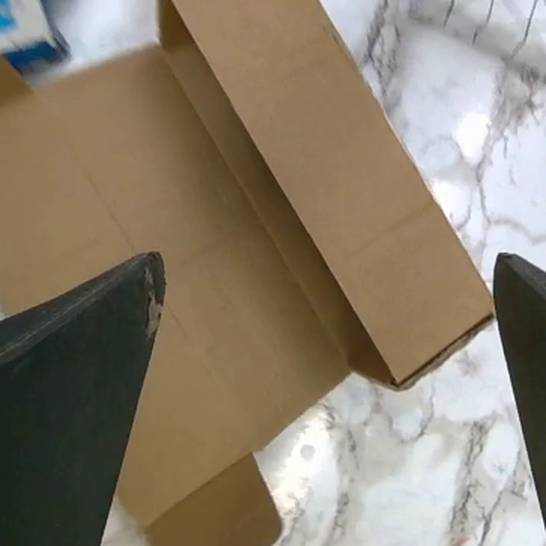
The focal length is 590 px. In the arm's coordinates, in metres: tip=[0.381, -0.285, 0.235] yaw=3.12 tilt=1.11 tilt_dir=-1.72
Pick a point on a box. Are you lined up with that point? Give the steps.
Box: at (232, 148)
Spot straight below the gripper: (250, 299)
Gap right in the picture ≈ -0.015 m
Gap up in the picture ≈ 0.086 m
Picture right, in the arm's axes = (cos(yaw), sin(yaw)) = (cos(3.12), sin(3.12)) = (-1.000, 0.022)
Picture up, in the arm's axes = (-sin(yaw), cos(yaw)) = (-0.022, -1.000)
Move = gap right × picture right + gap up × picture up = -0.015 × (-1.000, 0.022) + 0.086 × (-0.022, -1.000) = (0.013, -0.086) m
New position = tip + move = (0.381, -0.285) + (0.013, -0.086) = (0.394, -0.371) m
Distance to move = √(0.013² + (-0.086)²) = 0.087 m
Lined up (within 0.02 m)? 0.087 ≥ 0.02, so no
